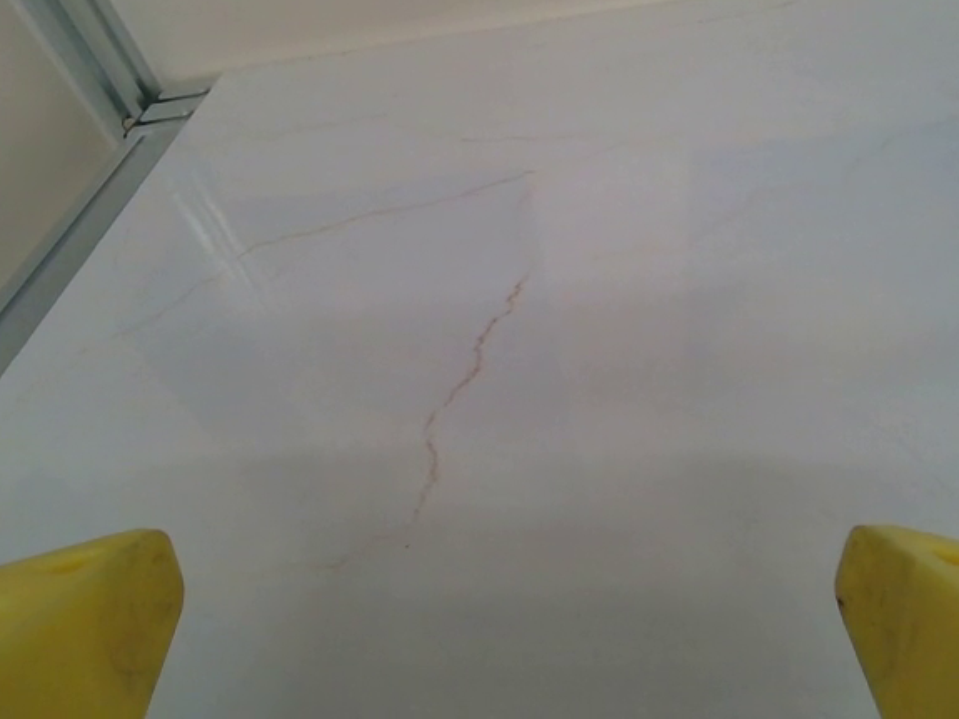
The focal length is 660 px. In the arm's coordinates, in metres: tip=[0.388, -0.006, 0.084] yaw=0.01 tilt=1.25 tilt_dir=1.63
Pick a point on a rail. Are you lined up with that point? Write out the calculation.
Rail: pixel (54, 236)
Spot straight below the gripper: (557, 705)
Offset right in the image ≈ -0.267 m
Offset up in the image ≈ 0.246 m
Image right, in the arm's axes = (cos(yaw), sin(yaw)) = (cos(0.01), sin(0.01)) = (1.000, 0.010)
Image up, in the arm's axes = (-sin(yaw), cos(yaw)) = (-0.010, 1.000)
Move = offset right · image right + offset up · image up = -0.267 · (1.000, 0.010) + 0.246 · (-0.010, 1.000) = (-0.269, 0.243) m
Target = tip + move = (0.388, -0.006) + (-0.269, 0.243) = (0.119, 0.237) m
Length of the move = √((-0.269)² + 0.243²) = 0.363 m
Lined up (within 0.02 m)? 0.363 ≥ 0.02, so no
